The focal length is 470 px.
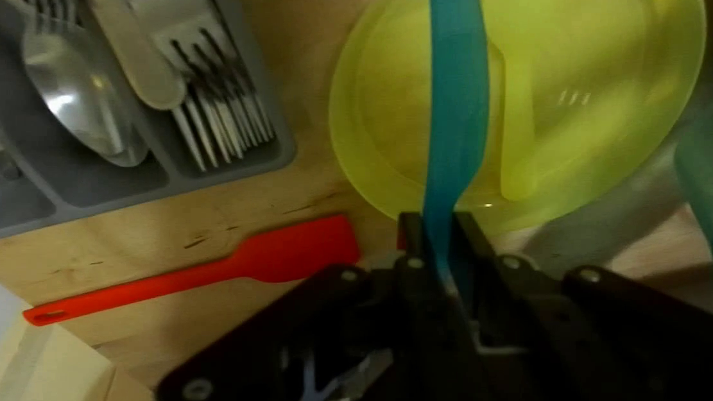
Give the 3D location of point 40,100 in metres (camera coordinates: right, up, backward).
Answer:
(-0.150, 0.048, -0.221)

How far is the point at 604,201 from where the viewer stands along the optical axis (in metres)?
0.323

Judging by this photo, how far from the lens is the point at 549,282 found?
122mm

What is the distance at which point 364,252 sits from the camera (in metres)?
0.341

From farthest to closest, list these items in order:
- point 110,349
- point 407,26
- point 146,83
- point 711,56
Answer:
point 110,349
point 711,56
point 407,26
point 146,83

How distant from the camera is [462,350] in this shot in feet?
0.287

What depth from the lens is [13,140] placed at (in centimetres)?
20.9

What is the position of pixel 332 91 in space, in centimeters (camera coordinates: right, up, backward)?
(-1.2, 5.6, -24.3)

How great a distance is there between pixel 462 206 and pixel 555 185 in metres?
0.059

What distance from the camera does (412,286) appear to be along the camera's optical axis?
0.377 ft

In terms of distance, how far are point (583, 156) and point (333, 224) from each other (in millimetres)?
159

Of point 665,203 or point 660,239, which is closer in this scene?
point 665,203

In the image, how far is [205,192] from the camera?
291mm

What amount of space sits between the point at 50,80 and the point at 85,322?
0.794 feet

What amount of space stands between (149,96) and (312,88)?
0.083 m

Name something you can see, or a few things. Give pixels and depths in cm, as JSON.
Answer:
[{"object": "red spatula", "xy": [296, 251], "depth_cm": 32.7}, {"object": "translucent yellow plate", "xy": [383, 122], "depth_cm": 26.5}, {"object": "teal plastic knife", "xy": [457, 90], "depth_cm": 14.6}, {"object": "yellow spoon", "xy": [518, 122], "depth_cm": 25.9}]

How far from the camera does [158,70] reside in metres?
0.189

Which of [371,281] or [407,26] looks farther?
[407,26]
